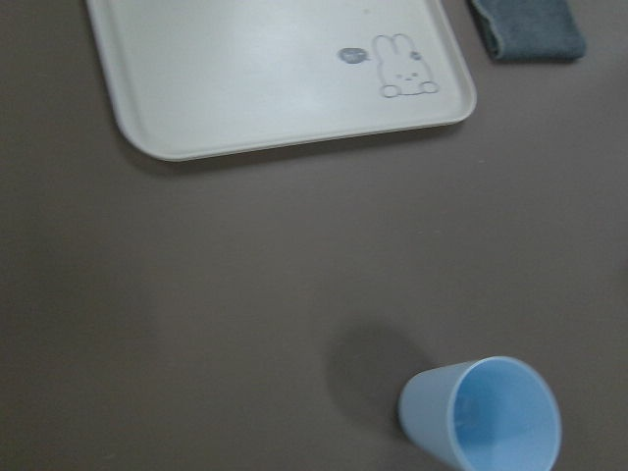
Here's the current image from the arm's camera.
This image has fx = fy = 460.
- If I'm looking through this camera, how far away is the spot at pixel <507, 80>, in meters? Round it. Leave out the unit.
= 0.44
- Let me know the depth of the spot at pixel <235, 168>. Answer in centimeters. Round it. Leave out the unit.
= 37
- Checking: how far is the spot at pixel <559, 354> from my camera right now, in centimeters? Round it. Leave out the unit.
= 38
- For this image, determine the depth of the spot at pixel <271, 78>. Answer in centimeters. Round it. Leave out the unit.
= 39
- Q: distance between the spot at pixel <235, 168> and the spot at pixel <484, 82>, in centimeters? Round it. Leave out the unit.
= 25
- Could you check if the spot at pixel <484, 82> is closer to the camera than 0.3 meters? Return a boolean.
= false
